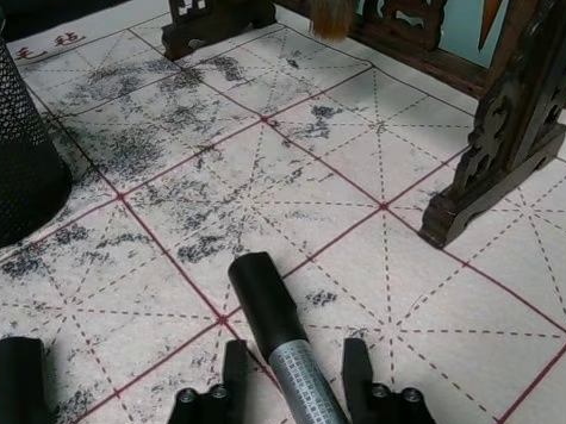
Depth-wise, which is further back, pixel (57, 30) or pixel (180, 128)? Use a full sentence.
Between pixel (180, 128) and pixel (57, 30), the one that lies farther from the camera is pixel (57, 30).

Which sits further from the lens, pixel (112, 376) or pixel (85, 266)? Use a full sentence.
Out of pixel (85, 266) and pixel (112, 376), the one further from the camera is pixel (85, 266).

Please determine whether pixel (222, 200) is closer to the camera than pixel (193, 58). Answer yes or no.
yes

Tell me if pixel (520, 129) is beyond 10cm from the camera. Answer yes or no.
yes

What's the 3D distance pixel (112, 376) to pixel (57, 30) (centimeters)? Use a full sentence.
In the real scene, pixel (112, 376) and pixel (57, 30) are separated by 35.3cm, point to point.

